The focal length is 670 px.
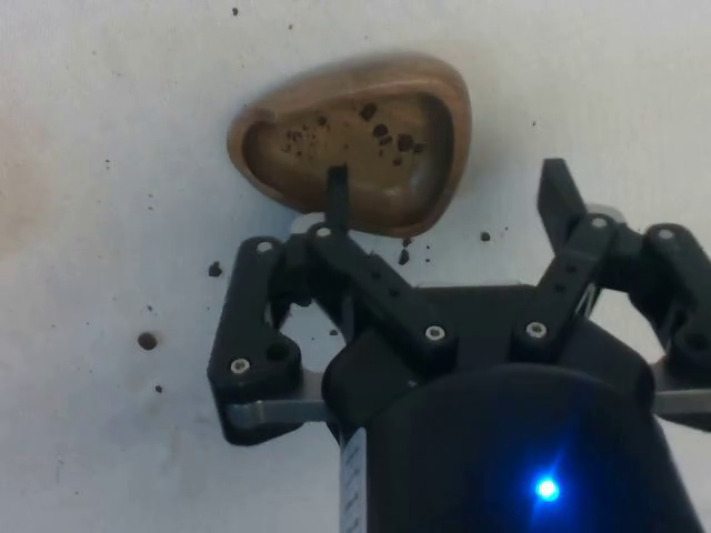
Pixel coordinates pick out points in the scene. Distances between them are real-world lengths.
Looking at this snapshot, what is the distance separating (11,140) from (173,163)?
0.062 meters

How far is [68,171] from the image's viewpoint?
282 millimetres

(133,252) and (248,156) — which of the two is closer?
(248,156)

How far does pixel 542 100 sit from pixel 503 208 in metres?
0.054

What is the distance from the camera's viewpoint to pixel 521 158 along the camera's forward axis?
299 millimetres

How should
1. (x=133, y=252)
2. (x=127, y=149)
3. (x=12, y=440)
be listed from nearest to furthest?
(x=127, y=149) < (x=133, y=252) < (x=12, y=440)

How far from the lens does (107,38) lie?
0.249 metres

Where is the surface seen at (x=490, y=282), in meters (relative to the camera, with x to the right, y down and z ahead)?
(0.068, 0.002, 0.344)

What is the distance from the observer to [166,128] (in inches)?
10.78

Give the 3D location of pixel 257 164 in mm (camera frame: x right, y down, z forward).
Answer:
(-42, -47, 278)

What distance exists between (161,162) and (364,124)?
0.284ft

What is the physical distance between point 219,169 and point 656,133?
0.625 feet

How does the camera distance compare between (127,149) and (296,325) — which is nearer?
(127,149)

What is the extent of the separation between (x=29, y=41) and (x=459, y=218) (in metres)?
0.190

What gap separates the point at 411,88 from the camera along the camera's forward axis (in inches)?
9.77

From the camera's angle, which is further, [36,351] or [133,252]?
[36,351]

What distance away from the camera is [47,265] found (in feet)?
1.022

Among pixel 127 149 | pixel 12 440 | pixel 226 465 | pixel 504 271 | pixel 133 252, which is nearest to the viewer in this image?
pixel 127 149

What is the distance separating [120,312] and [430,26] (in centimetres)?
19.8

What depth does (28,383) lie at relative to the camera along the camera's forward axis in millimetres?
358

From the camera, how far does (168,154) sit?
11.08 inches

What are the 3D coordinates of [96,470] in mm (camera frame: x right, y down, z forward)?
(-158, 115, 410)

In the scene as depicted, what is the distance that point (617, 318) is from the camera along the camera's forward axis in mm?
370
